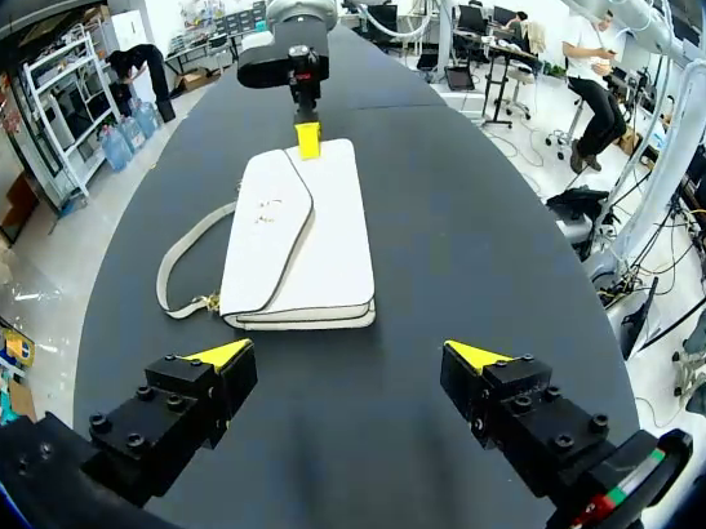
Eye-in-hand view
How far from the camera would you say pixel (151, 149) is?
238.3 centimeters

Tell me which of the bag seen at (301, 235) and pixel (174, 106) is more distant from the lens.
pixel (174, 106)

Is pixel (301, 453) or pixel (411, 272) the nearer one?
pixel (301, 453)

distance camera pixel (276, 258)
22.5 centimeters

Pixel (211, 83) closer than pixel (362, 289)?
nope

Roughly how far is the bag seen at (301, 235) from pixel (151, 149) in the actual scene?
344.7 centimeters

